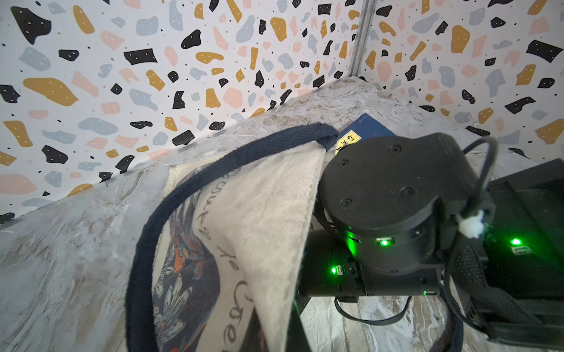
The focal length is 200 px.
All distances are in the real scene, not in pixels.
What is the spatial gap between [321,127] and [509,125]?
0.717m

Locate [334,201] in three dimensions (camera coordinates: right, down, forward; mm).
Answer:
(30, 9, 108)

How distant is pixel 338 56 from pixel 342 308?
734 millimetres

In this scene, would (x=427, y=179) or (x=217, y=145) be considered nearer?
(x=427, y=179)

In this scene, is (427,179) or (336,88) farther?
(336,88)

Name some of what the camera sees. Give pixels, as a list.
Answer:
- bag (268, 213)

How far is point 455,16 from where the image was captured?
0.508 m

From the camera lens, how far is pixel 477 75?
522 millimetres

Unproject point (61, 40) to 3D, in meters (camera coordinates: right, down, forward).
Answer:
(-0.352, -0.219, 0.321)

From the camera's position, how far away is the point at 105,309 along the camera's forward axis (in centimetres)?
30.1

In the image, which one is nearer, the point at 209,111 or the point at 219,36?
the point at 219,36

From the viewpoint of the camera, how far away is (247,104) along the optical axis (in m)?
0.597

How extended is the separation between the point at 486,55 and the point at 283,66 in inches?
20.31

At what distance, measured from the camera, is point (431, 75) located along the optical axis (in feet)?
1.981

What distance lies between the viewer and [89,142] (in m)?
0.419

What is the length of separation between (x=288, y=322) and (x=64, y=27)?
50.8cm

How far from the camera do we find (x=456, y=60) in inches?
21.43

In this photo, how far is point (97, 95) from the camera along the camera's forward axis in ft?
1.261
